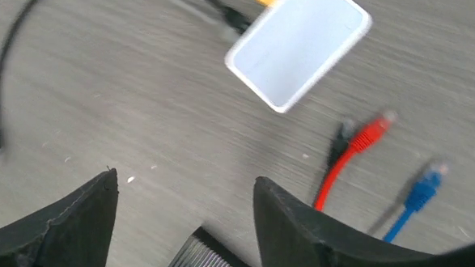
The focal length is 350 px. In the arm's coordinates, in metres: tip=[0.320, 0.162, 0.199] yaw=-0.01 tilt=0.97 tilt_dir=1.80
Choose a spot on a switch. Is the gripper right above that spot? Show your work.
Switch: pixel (298, 39)
Going straight down, the gripper lands at: (251, 168)
Gap right in the picture ≈ 0.044 m
Gap up in the picture ≈ 0.109 m
Picture right, in the arm's axes = (cos(yaw), sin(yaw)) = (cos(-0.01), sin(-0.01)) = (1.000, -0.010)
Picture up, in the arm's axes = (-sin(yaw), cos(yaw)) = (0.010, 1.000)
Move = gap right × picture right + gap up × picture up = 0.044 × (1.000, -0.010) + 0.109 × (0.010, 1.000) = (0.045, 0.109) m
Goal = tip + move = (0.320, 0.162) + (0.045, 0.109) = (0.365, 0.271) m
Distance to move = √(0.045² + 0.109²) = 0.118 m
Lined up (within 0.02 m)? 0.118 ≥ 0.02, so no
